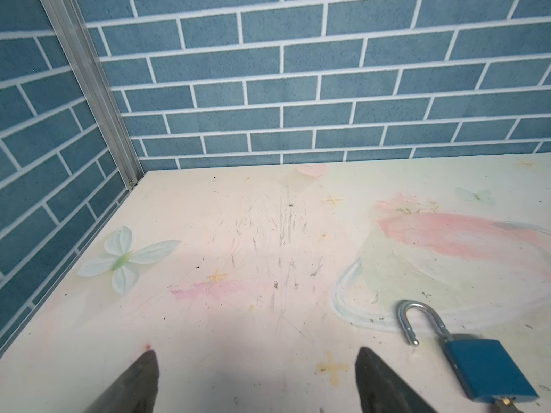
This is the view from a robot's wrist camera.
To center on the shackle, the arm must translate right.
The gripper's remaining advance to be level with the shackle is 0.099 m.
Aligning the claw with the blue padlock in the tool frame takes 0.168 m to the right and 0.076 m down.
